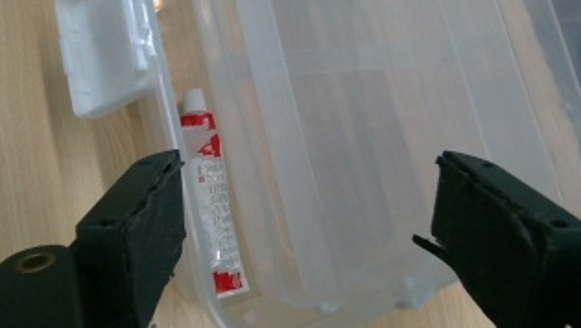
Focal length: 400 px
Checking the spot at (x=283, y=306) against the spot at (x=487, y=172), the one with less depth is the spot at (x=487, y=172).
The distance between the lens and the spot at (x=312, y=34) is 33.3 cm.
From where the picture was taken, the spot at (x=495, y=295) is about 8.1 cm away.
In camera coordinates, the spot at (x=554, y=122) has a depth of 47.2 cm.
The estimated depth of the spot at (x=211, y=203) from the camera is 25.2 cm.
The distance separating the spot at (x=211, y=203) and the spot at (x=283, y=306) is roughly 8.7 cm.
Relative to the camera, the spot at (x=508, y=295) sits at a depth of 7.7 cm.
